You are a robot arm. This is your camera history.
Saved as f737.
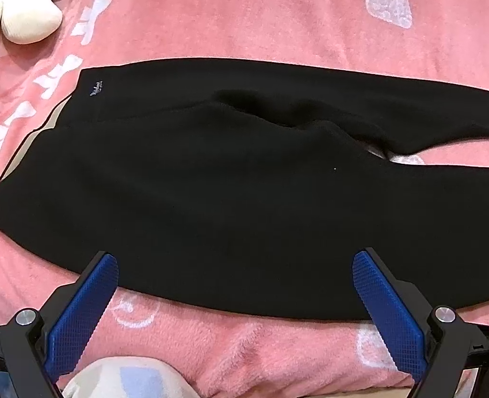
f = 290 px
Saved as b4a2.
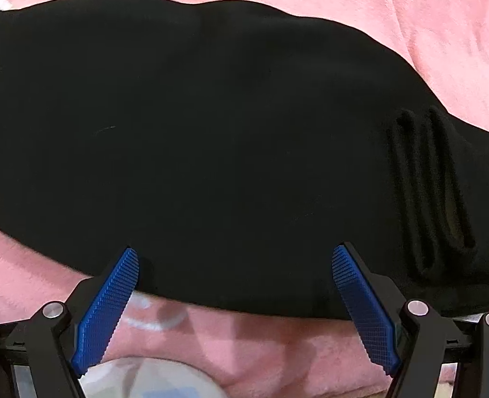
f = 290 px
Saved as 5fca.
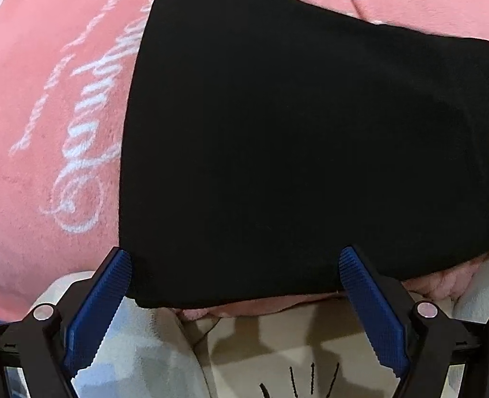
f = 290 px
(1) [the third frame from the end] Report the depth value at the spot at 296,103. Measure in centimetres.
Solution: around 32 cm
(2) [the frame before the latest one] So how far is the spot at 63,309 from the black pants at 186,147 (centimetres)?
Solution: around 11 cm
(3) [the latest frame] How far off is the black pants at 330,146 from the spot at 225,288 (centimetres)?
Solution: around 8 cm
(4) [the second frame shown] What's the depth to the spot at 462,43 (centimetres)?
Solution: around 34 cm
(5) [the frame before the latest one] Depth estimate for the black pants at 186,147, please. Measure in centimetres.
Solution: around 16 cm
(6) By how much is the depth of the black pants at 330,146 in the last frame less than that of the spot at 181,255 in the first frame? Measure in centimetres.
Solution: 10 cm
